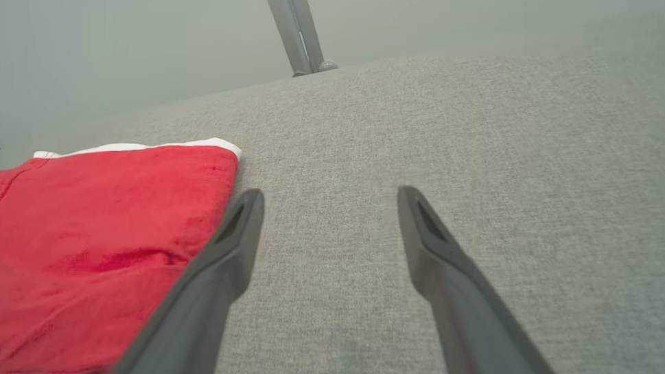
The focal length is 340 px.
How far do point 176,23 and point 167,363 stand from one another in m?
0.756

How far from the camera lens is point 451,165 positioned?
0.702 ft

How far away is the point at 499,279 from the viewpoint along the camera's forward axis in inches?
6.25

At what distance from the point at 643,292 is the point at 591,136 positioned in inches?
3.96

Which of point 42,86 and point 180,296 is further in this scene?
point 42,86

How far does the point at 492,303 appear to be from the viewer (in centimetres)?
7.0

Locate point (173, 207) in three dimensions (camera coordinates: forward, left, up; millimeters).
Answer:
(203, 97, -13)

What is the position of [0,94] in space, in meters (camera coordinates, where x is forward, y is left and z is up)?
(0.803, 0.868, 0.240)

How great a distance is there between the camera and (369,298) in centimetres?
16.6

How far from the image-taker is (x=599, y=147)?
7.81 inches

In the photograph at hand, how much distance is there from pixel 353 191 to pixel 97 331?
149 mm

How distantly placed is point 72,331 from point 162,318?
113 millimetres

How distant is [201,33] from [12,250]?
606 millimetres

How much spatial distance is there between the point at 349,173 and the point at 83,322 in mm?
163

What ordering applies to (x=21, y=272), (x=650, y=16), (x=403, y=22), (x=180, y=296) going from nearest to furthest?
1. (x=180, y=296)
2. (x=21, y=272)
3. (x=650, y=16)
4. (x=403, y=22)

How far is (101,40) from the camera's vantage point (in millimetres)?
688

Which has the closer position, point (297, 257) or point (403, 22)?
point (297, 257)

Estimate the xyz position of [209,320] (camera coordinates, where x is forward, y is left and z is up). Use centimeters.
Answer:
(6.9, 2.5, -2.7)

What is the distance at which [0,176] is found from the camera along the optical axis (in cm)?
21.9

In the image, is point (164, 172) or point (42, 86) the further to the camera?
point (42, 86)

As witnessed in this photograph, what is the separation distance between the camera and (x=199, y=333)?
2.57 inches

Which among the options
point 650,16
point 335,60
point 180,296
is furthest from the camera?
point 335,60

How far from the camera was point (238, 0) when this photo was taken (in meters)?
0.618
